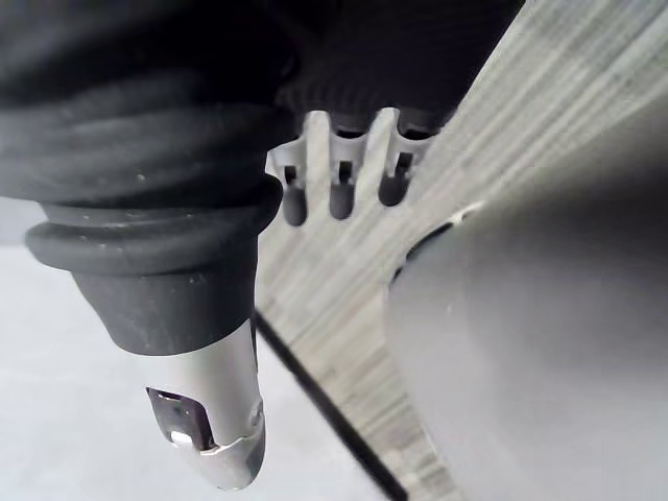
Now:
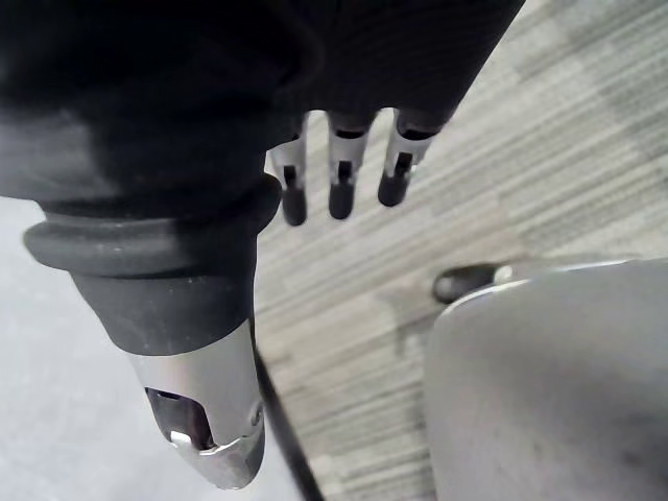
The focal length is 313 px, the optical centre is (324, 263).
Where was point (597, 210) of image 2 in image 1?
[566, 142]
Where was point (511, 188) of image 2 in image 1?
[473, 152]
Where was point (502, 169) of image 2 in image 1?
[458, 138]
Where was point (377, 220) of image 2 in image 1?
[364, 226]
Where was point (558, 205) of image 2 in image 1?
[524, 151]
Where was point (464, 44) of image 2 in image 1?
on the gripper
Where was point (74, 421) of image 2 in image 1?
[162, 469]
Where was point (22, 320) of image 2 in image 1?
[107, 405]
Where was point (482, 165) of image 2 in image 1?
[438, 141]
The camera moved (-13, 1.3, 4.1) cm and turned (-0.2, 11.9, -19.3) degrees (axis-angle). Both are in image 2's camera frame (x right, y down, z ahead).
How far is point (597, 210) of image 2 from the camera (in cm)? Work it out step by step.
Match in image 1: (566, 142)
Lens distortion: small
With the camera's turn undone = (566, 142) rotated by (0.2, -11.9, 19.3) degrees = (498, 222)
Disparity in x = 498 − 597 = -99 px
Pixels from centre = 498 − 324 = 174 px
Depth = (focal length × move right − pixels from centre × move ahead) ÷ disparity = (313 × (-13) − 174 × 4.1) ÷ (-99) = (-4069 − 713.4) ÷ (-99) = -4782.4 ÷ (-99) = 48.3 cm
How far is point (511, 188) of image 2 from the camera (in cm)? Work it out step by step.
Match in image 1: (473, 152)
Lens distortion: small
With the camera's turn undone = (473, 152) rotated by (0.2, -11.9, 19.3) degrees = (426, 201)
Disparity in x = 426 − 511 = -85 px
Pixels from centre = 426 − 324 = 102 px
Depth = (focal length × move right − pixels from centre × move ahead) ÷ disparity = (313 × (-13) − 102 × 4.1) ÷ (-85) = (-4069 − 418.2) ÷ (-85) = -4487.2 ÷ (-85) = 52.8 cm
